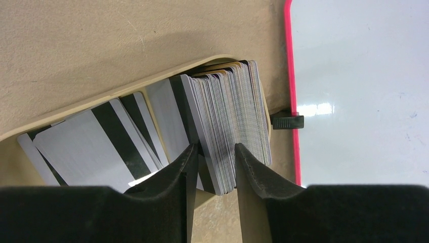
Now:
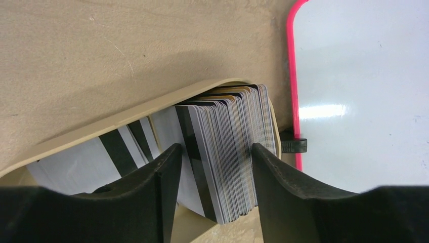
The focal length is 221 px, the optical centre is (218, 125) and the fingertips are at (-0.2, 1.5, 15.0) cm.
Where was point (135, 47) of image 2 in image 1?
[147, 23]
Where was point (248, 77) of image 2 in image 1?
[249, 58]
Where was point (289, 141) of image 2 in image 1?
[287, 118]
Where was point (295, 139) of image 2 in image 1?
[292, 116]
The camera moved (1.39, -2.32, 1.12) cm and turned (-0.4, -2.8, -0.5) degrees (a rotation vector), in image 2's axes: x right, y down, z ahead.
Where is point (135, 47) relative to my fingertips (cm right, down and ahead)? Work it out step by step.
Same point in image 1: (147, 23)
Lens distortion: small
Without the rotation = (147, 23) rotated by (0.4, 2.8, 0.5) degrees = (159, 22)
Shift in y = 22 - 47 = -25 px
Pixels from centre = 22 - 125 = -103 px
Depth = (focal length * move down - pixels from centre * move ahead) / shift = (221 * (-2.32) - (-103) * 1.12) / (-25) = (-512.72 - (-115.36)) / (-25) = -397.36 / (-25) = 15.9 cm
Right of the camera = (x - centre x) * depth / focal length = (135 - 218) * 15.9 / 221 = -6.0 cm
Down from the camera = (y - centre y) * depth / focal length = (47 - 125) * 15.9 / 221 = -5.6 cm
From the fingertips = (right, down, depth) - fingertips = (-6.0, -5.6, 15.9) - (-0.2, 1.5, 15.0) = (-5.8, -7.1, 0.9) cm
Between the fingers? no
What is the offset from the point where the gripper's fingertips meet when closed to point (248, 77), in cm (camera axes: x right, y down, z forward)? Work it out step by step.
Same point in image 1: (249, 58)
Lens distortion: small
Without the rotation = (249, 58) rotated by (0.4, 2.8, 0.5) degrees = (261, 56)
Shift in y = 56 - 77 = -21 px
Pixels from centre = 56 - 125 = -69 px
Depth = (focal length * move down - pixels from centre * move ahead) / shift = (221 * (-2.32) - (-69) * 1.12) / (-21) = (-512.72 - (-77.28)) / (-21) = -435.44 / (-21) = 20.7 cm
Right of the camera = (x - centre x) * depth / focal length = (248 - 218) * 20.7 / 221 = 2.8 cm
Down from the camera = (y - centre y) * depth / focal length = (77 - 125) * 20.7 / 221 = -4.5 cm
From the fingertips = (right, down, depth) - fingertips = (2.8, -4.5, 20.7) - (-0.2, 1.5, 15.0) = (3.0, -6.0, 5.7) cm
Between the fingers? no
